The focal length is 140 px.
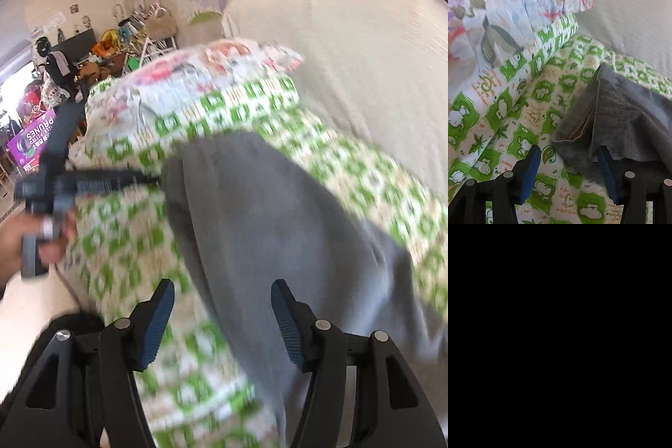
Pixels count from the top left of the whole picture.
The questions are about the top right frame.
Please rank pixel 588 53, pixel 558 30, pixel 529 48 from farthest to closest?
pixel 588 53
pixel 558 30
pixel 529 48

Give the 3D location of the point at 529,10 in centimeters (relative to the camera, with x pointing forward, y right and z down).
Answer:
(11.7, -3.6, -11.1)

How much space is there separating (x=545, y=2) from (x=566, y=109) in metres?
0.158

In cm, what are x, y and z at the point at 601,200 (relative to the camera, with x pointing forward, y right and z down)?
(14.5, 5.2, 11.5)

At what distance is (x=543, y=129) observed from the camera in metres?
0.181

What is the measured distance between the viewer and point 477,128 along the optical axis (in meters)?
0.117

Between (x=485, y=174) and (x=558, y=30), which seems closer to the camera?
(x=485, y=174)

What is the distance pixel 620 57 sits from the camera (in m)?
0.353

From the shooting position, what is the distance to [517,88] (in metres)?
0.166

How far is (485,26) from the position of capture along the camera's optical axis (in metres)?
0.082

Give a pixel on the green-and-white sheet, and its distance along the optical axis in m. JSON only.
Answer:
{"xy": [535, 131], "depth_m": 0.176}

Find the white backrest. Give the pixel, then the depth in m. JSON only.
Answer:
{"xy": [659, 18], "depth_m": 0.264}

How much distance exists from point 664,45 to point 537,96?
17.60 inches

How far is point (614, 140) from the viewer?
14.2 centimetres

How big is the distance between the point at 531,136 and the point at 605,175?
11.1 centimetres

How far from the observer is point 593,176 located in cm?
16.2

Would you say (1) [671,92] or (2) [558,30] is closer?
(2) [558,30]

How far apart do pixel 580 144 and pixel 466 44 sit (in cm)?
16.0

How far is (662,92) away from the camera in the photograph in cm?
30.5
